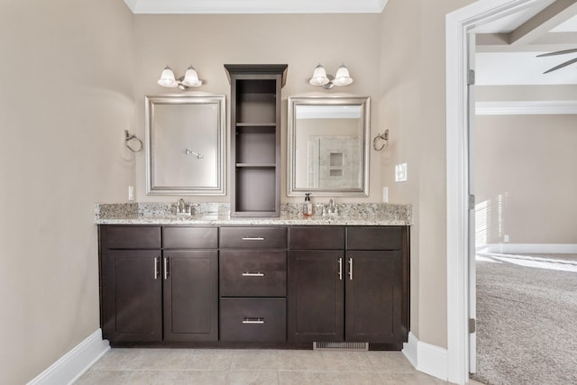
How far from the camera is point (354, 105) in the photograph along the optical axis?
2.47 m

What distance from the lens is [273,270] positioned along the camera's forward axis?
1.95m

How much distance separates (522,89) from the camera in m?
4.60

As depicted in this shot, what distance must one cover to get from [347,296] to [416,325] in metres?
0.48

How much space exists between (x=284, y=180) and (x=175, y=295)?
49.5 inches

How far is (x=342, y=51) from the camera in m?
2.48

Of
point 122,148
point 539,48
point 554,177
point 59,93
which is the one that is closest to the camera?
point 59,93

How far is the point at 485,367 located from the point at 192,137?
2.77 meters

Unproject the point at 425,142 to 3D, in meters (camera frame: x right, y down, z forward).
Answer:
(0.88, -0.33, 1.78)

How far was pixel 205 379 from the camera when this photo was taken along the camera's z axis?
5.55 ft

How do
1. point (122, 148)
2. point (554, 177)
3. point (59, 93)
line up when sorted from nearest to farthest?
point (59, 93)
point (122, 148)
point (554, 177)

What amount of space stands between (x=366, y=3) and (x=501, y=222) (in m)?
4.68

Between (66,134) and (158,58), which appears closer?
(66,134)

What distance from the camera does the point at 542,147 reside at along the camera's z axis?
4.98 metres

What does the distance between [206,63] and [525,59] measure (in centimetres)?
413

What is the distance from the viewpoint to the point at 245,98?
8.14 ft

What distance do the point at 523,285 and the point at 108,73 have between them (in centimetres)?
475

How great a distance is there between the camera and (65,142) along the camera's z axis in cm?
168

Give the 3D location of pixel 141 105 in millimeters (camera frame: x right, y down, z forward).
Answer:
(-1328, -780, 2486)

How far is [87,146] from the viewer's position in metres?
1.88

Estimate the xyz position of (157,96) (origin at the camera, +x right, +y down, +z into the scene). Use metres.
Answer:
(-1.17, -0.86, 2.46)

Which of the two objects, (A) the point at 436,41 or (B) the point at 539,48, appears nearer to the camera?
(A) the point at 436,41
